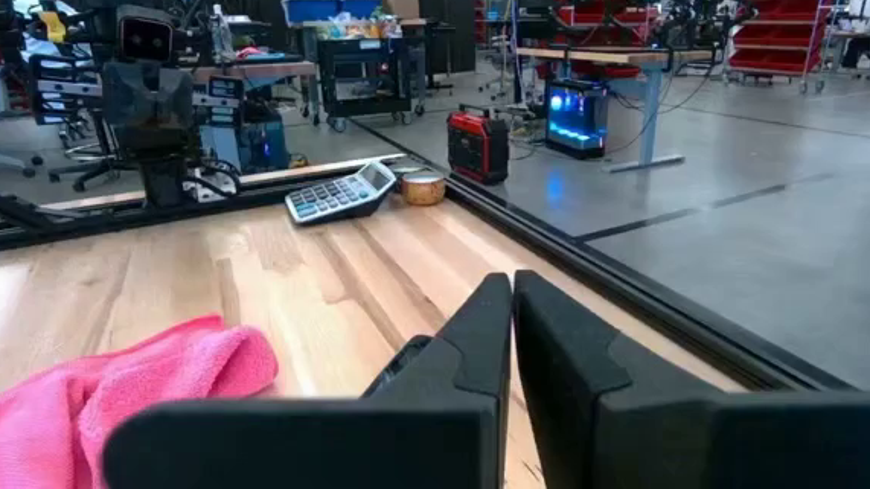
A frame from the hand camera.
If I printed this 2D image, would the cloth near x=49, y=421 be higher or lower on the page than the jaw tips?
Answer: Lower.
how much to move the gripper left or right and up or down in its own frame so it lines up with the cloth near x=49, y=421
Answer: 25.8 centimeters left, 15.8 centimeters down.
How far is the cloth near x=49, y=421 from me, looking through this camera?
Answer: 28.7 centimeters.
